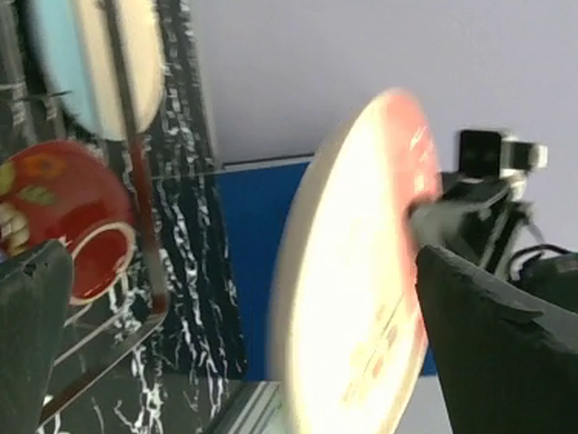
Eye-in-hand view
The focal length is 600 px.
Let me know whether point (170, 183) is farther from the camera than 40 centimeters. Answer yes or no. yes
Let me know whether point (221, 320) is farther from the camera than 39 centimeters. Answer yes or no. yes
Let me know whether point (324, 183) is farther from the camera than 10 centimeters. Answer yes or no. yes
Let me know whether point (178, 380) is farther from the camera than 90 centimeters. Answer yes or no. no
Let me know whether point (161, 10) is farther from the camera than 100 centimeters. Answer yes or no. no
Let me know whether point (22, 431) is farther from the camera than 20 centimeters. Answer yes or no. no
